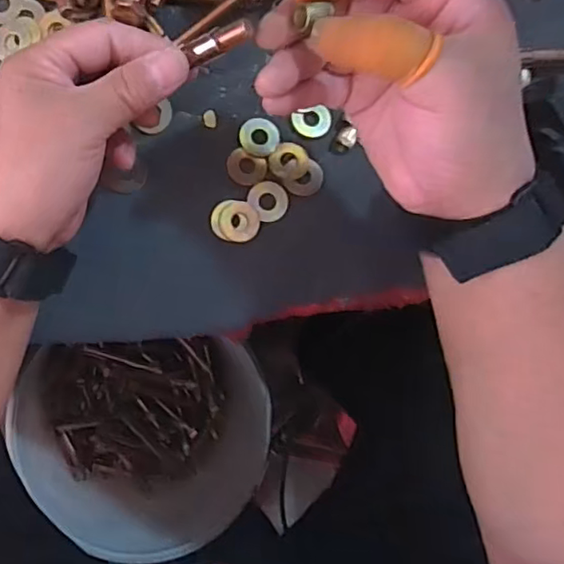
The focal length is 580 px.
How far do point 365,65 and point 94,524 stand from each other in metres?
0.526

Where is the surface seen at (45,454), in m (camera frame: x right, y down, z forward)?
(-0.270, 0.195, 0.622)

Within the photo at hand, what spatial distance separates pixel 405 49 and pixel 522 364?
0.490ft

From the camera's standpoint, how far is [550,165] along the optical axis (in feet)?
0.919

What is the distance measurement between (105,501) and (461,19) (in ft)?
1.927

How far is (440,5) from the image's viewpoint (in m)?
0.247

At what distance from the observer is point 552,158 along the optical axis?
0.283 meters

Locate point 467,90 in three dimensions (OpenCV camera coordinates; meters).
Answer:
(0.067, -0.075, 0.241)

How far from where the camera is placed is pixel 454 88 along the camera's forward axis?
239mm

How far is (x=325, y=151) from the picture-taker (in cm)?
36.8

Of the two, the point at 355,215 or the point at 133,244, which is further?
the point at 355,215

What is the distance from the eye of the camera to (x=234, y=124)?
0.353 meters

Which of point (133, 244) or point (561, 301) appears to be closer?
point (561, 301)

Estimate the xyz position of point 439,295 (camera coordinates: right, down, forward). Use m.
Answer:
(0.073, 0.005, 0.319)

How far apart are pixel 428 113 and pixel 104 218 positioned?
0.181 meters

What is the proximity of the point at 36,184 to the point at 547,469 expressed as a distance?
0.266 m

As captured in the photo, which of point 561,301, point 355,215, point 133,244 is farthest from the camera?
point 355,215

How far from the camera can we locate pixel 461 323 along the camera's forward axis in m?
0.313

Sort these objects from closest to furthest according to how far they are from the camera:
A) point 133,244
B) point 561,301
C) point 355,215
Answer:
point 561,301, point 133,244, point 355,215

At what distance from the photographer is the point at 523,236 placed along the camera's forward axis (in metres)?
0.265

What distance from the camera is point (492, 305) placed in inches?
11.59

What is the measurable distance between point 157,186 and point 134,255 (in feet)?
0.142
